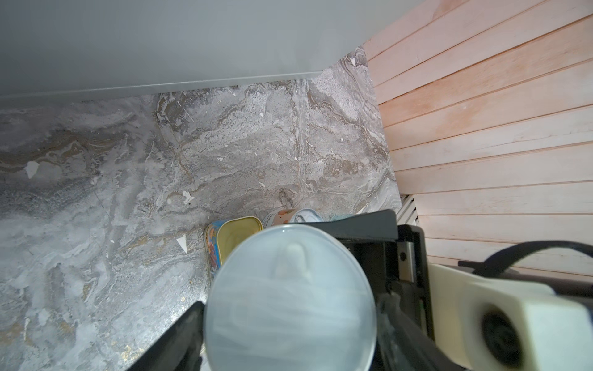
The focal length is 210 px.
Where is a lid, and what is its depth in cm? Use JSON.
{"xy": [291, 316], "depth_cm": 9.0}
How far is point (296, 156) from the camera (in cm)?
35.2
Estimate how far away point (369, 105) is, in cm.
52.2
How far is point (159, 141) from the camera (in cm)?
22.6
